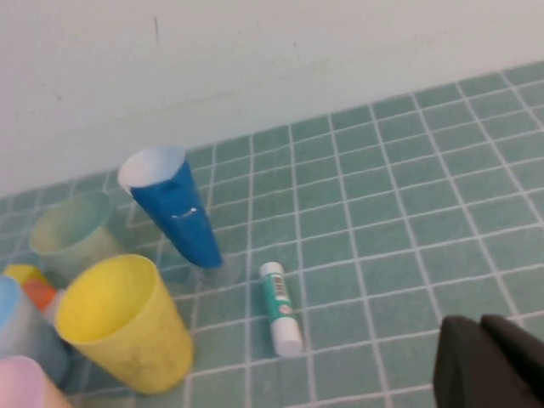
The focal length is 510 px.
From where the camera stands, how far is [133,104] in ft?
2.072

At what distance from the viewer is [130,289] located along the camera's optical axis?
0.404 m

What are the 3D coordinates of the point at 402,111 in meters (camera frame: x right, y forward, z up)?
(0.156, 0.589, 0.114)

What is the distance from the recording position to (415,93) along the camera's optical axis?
60.9 centimetres

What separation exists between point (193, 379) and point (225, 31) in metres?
0.372

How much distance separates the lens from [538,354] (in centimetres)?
9.3

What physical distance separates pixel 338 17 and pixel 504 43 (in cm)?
18.9

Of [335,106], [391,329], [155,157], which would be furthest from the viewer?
[335,106]

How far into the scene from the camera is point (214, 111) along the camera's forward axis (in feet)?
2.086

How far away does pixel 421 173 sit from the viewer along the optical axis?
50.1 centimetres

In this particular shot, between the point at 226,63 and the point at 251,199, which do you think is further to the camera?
the point at 226,63

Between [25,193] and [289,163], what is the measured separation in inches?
14.88

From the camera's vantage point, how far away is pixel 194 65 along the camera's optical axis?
1.962 ft

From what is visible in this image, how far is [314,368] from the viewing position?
1.223 ft

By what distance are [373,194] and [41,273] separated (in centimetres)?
33.8

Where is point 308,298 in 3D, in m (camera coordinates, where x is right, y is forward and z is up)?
(0.035, 0.422, -0.072)

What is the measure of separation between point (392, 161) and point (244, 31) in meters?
0.218

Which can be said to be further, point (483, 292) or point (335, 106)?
point (335, 106)

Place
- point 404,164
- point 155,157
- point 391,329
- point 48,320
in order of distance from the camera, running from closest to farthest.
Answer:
point 391,329 → point 155,157 → point 48,320 → point 404,164

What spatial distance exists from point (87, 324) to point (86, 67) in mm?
339

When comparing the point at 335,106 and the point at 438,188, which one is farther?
the point at 335,106

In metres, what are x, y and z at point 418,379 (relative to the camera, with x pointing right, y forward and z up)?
(0.102, 0.346, -0.113)

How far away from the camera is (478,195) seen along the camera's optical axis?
1.499ft
